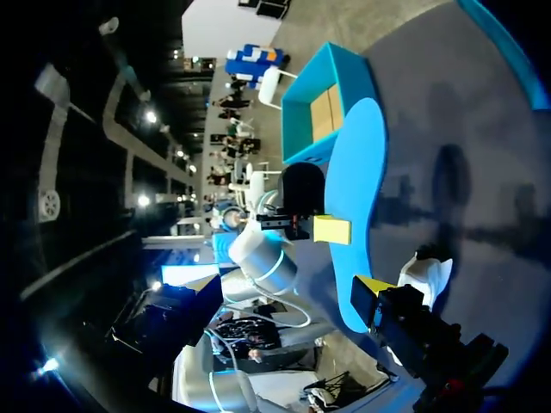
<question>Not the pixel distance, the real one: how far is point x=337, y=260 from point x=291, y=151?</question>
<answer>570 mm</answer>
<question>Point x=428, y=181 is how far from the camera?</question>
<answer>291 mm</answer>
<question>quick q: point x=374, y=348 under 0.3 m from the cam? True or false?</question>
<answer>false</answer>
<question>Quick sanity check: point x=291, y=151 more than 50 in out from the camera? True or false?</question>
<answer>false</answer>
